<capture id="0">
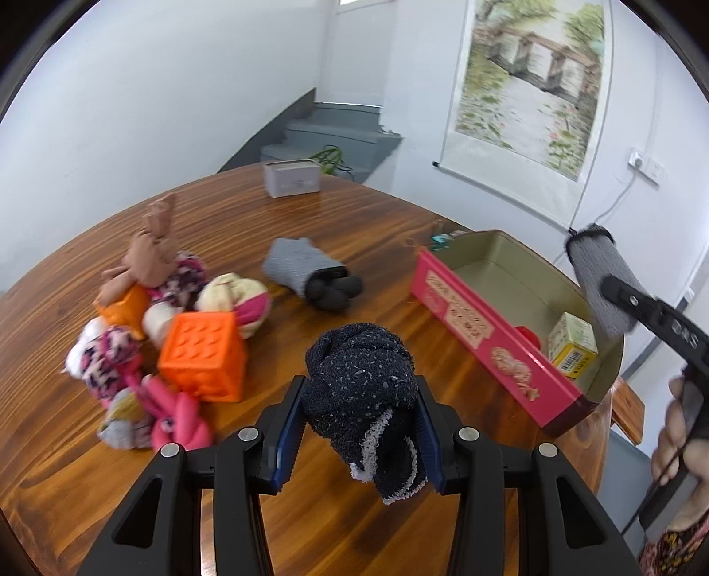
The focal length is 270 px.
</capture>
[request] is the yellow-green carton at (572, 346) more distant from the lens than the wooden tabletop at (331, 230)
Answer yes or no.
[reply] no
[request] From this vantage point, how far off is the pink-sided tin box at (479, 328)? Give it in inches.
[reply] 9.4 in
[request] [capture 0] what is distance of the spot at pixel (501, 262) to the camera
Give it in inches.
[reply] 14.9 in
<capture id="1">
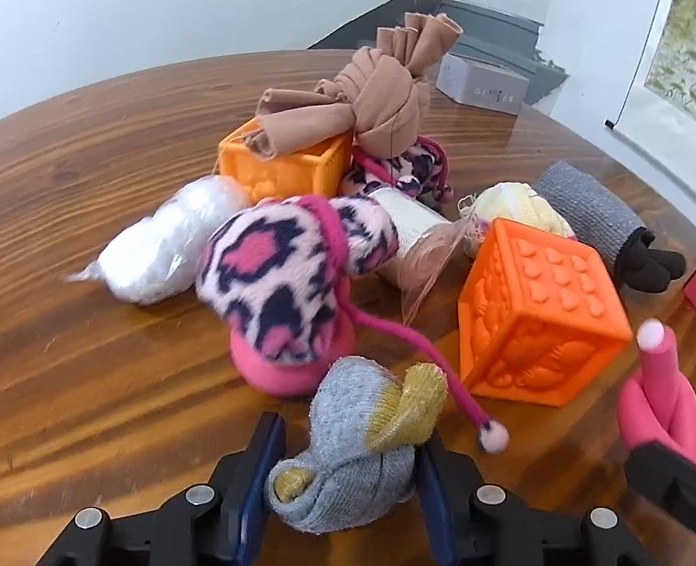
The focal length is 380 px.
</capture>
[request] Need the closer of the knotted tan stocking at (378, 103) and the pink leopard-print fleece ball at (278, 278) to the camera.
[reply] the pink leopard-print fleece ball
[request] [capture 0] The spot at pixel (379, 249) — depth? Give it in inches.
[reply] 15.1 in
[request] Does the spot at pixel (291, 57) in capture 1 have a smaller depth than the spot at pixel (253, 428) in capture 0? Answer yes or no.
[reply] no
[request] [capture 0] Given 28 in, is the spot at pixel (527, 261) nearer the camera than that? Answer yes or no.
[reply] yes
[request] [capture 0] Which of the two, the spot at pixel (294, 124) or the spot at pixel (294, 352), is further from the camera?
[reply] the spot at pixel (294, 124)
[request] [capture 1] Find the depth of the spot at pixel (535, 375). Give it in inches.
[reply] 5.3 in
